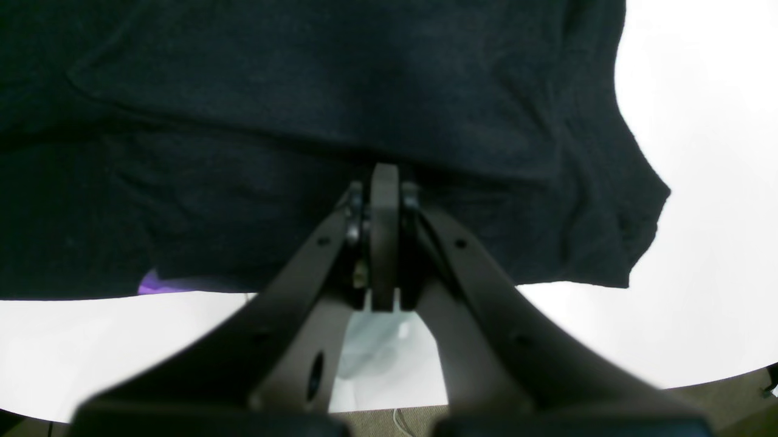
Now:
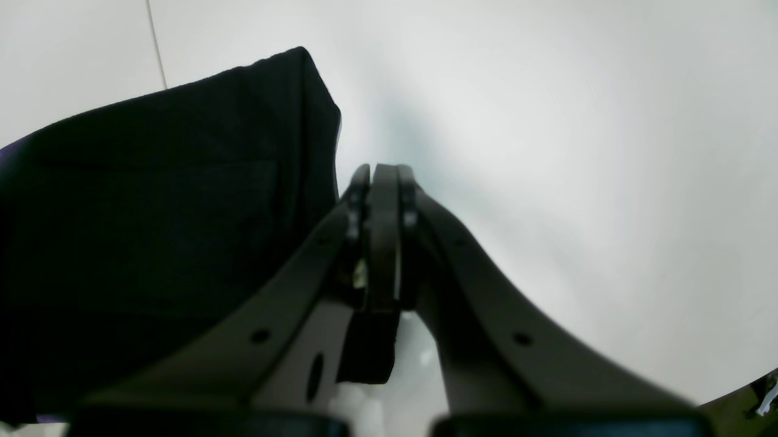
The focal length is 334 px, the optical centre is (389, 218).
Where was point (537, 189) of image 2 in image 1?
[676, 81]
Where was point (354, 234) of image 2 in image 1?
on the gripper
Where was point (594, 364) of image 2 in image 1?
on the gripper
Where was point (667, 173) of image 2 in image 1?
out of view
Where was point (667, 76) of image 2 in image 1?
out of view
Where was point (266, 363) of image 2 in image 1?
on the gripper
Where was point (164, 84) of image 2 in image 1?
out of view
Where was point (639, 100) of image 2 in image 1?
out of view
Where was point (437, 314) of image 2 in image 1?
on the gripper
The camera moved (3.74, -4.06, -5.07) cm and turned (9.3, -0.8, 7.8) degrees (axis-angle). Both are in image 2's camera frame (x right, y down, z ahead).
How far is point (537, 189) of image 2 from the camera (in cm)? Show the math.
Match in image 1: (676, 81)
Lens distortion: small
With the camera's turn undone = (676, 81) rotated by (-9.3, 0.8, -7.8) degrees = (650, 104)
Parallax in x = 650 - 537 = 113 px
Pixels from centre = 650 - 389 = 261 px
Depth = (focal length × move right - pixels from centre × move ahead) / parallax = (334 × 3.74 - 261 × (-5.07)) / 113 = (1249.16 - (-1323.27)) / 113 = 2572.43 / 113 = 22.8 cm
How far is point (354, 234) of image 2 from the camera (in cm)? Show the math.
Match in image 1: it moves with the camera, so can't triangulate
Depth ≈ 9.2 cm
